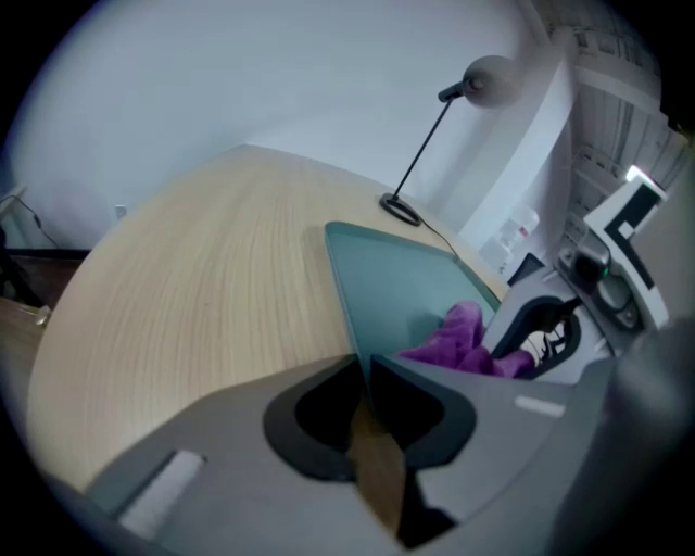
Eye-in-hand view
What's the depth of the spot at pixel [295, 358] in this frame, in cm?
9.9 cm.
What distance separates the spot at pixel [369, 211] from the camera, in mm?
364 mm.
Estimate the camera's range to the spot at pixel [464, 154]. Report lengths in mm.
729 mm.
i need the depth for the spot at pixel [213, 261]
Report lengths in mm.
123 mm.
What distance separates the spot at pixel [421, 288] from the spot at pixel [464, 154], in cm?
109.3 cm.
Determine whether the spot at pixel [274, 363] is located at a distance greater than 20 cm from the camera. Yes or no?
No.
